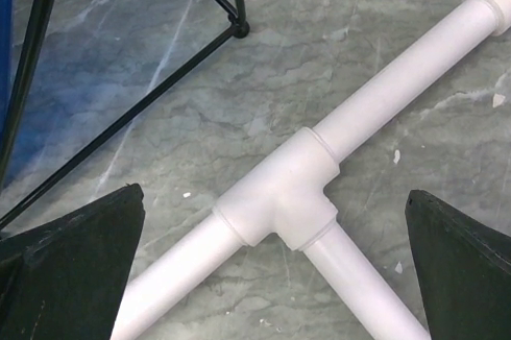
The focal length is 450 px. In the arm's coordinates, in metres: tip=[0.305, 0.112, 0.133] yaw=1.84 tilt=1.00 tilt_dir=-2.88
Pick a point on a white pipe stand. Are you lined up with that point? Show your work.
White pipe stand: pixel (276, 201)
Where the gripper would land if lowered vertically: (278, 199)
Gap right in the picture: about -0.001 m
Gap up in the picture: about -0.002 m
Picture right, in the arm's axes = (cos(yaw), sin(yaw)) = (cos(1.84), sin(1.84)) = (-0.266, 0.964)
Picture up, in the arm's axes = (-sin(yaw), cos(yaw)) = (-0.964, -0.266)
Move = gap right * picture right + gap up * picture up = -0.001 * (-0.266, 0.964) + (-0.002) * (-0.964, -0.266) = (0.002, 0.000) m
Goal = tip + move = (0.305, 0.112) + (0.002, 0.000) = (0.307, 0.112) m
Length of the move = sqrt(0.002^2 + 0.000^2) = 0.002 m
Lined up (within 0.02 m)? 0.002 < 0.02, so yes
